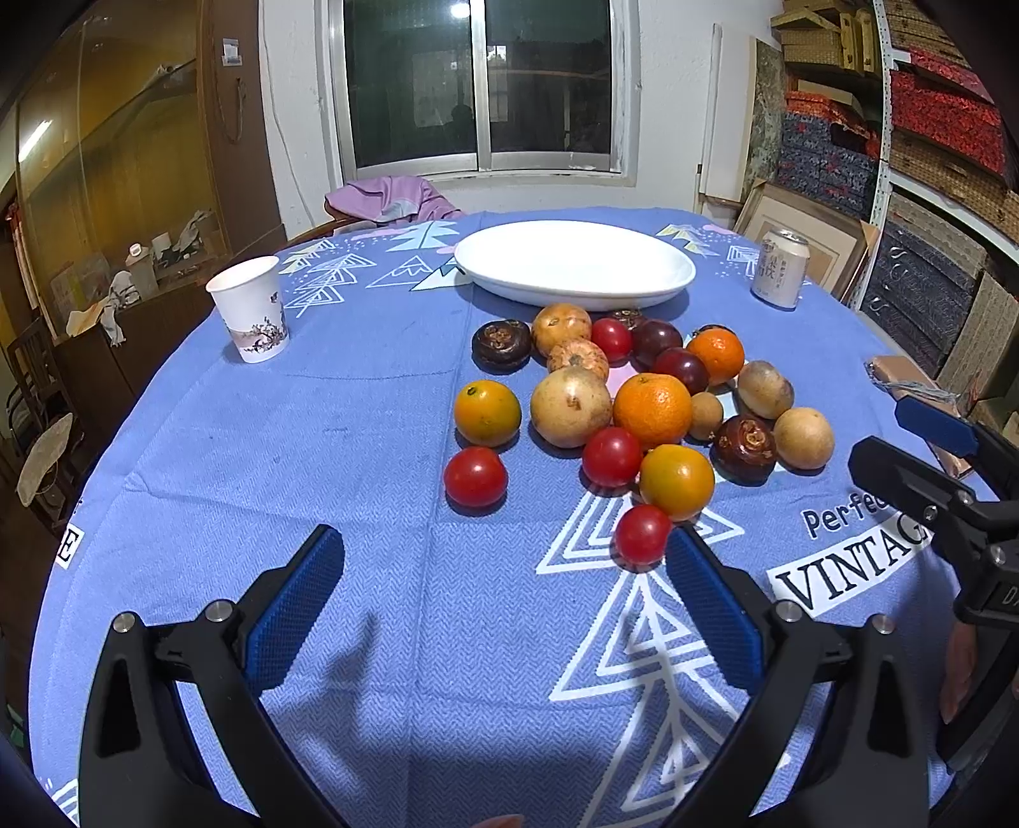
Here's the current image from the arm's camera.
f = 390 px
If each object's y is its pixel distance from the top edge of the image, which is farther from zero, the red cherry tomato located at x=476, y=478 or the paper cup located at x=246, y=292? The red cherry tomato.
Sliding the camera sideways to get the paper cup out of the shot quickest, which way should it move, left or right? Right.
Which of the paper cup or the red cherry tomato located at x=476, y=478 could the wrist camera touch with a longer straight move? The paper cup.
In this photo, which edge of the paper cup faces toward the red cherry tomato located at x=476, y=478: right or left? Right.
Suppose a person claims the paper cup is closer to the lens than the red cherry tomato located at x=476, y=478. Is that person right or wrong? Wrong.
